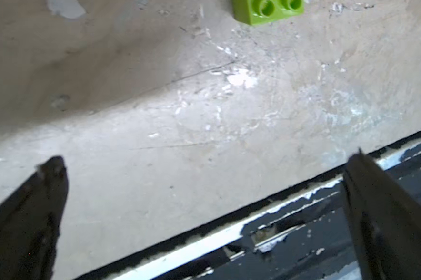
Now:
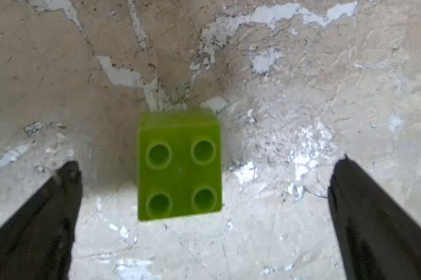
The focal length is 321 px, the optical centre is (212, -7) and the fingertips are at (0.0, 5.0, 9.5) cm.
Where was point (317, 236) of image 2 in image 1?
[353, 38]
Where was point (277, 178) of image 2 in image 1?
[325, 0]
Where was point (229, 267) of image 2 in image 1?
[300, 66]
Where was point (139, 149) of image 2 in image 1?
out of view
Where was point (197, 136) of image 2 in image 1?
out of view
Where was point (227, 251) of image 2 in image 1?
[297, 55]
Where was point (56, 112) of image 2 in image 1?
out of view
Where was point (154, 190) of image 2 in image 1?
out of view
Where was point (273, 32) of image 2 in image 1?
out of view
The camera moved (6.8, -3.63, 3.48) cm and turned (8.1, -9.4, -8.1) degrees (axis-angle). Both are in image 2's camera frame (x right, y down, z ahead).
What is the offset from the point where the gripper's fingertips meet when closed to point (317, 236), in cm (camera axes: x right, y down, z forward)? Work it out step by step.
Same point in image 1: (353, 38)
Lens distortion: small, but non-square pixels can throw off triangulation
Estimated depth ~ 14.9 cm
Right of the camera ~ 4.9 cm
Down from the camera ~ 10.6 cm
Offset = (right, down, depth) - fingertips = (4.9, 10.6, 14.9) - (0.0, 5.0, 9.5) = (4.9, 5.6, 5.4) cm
If I closed now, would that point be between the fingertips? no
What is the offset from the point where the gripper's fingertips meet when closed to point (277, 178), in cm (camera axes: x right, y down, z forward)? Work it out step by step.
Same point in image 1: (325, 0)
Lens distortion: small
With the camera's turn undone = (325, 0) rotated by (-8.1, 9.4, 8.1) degrees = (385, 70)
Disparity in x = 385 - 277 = 108 px
Pixels from centre = 385 - 212 = 173 px
Depth = (focal length * move right - pixels from centre * move ahead) / disparity = (321 * 6.8 - 173 * 3.48) / 108 = (2182.8 - 602.04) / 108 = 1580.76 / 108 = 14.6 cm
Right of the camera ~ 2.9 cm
Down from the camera ~ 7.9 cm
Offset = (right, down, depth) - fingertips = (2.9, 7.9, 14.6) - (0.0, 5.0, 9.5) = (2.9, 2.9, 5.1) cm
If I closed now, would that point be between the fingertips? no
